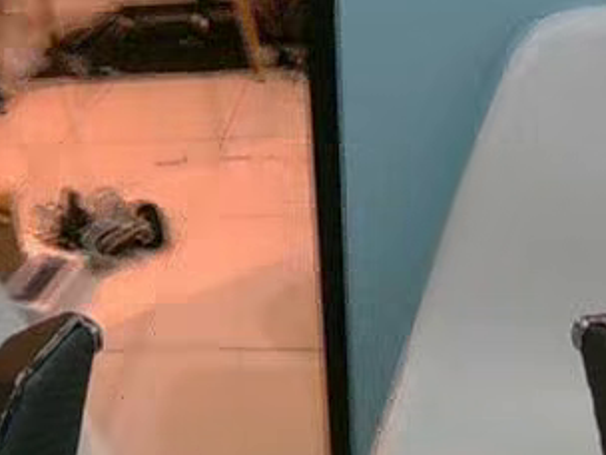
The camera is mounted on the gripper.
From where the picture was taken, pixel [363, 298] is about 86.3 centimetres away.
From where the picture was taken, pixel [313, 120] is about 78.5 centimetres away.
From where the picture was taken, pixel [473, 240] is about 73.6 centimetres away.
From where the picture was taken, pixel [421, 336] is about 78.3 centimetres away.
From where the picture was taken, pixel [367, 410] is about 92.9 centimetres away.
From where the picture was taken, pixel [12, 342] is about 10.3 centimetres away.
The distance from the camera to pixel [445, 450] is 74.8 centimetres.
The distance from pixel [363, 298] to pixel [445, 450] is 18.6 centimetres.
